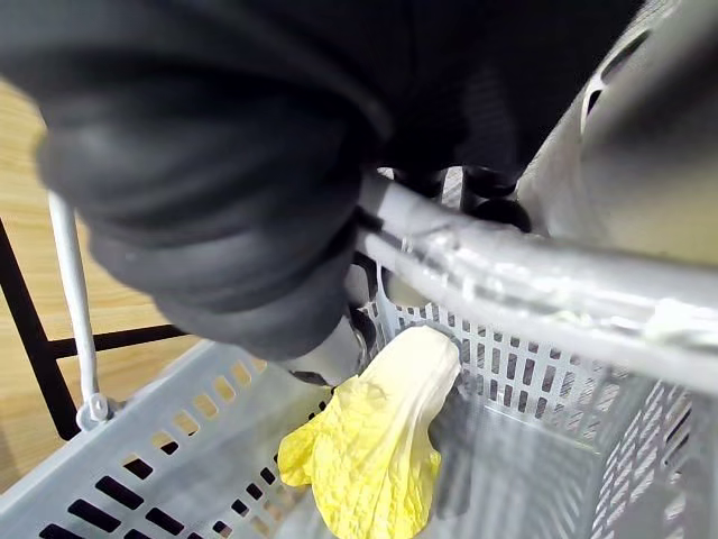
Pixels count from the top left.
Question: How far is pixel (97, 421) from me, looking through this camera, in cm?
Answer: Looks like 16.7 centimeters.

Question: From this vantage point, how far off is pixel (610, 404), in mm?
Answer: Estimated at 245 millimeters.

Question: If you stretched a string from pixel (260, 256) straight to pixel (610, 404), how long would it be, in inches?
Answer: Approximately 11.4 inches.

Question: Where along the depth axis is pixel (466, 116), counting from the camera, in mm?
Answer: Maybe 65 millimeters.

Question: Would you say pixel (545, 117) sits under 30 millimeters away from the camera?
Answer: No.

